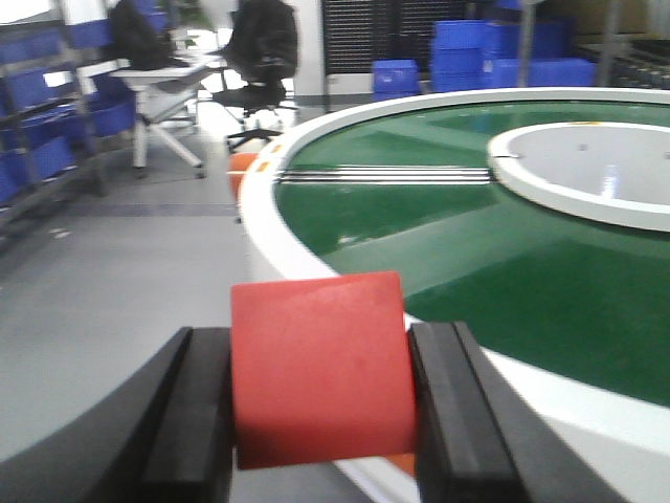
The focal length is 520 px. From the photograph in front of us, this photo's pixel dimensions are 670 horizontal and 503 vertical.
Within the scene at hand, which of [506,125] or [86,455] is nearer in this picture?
[86,455]

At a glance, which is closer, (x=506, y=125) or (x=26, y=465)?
(x=26, y=465)

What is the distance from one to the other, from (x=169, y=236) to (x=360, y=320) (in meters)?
2.847

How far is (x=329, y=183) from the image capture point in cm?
116.2

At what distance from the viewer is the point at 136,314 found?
2.131m

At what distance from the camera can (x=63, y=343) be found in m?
1.983

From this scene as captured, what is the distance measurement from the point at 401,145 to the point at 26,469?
1399 mm

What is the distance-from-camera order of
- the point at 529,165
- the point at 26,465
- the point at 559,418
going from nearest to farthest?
the point at 26,465 < the point at 559,418 < the point at 529,165

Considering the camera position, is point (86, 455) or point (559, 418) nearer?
point (86, 455)

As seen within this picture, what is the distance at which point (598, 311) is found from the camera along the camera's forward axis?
66.9 centimetres

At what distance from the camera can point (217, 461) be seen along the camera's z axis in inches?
3.41

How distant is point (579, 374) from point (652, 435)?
13.1 cm

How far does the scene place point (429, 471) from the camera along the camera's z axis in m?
0.092

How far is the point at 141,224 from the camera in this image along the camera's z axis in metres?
2.985

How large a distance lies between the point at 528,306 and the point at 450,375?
639 millimetres

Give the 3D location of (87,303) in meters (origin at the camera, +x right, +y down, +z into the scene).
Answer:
(-1.014, 0.318, 2.237)

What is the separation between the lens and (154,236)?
2.836 meters

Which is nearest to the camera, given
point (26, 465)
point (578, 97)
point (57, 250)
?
point (26, 465)

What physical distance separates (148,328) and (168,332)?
0.095 m

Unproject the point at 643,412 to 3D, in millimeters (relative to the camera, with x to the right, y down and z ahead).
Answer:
(284, 162, 462)

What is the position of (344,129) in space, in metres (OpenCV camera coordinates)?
(0.067, -0.311, 1.605)

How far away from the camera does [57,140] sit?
312.5 cm

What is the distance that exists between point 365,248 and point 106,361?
1.390 metres
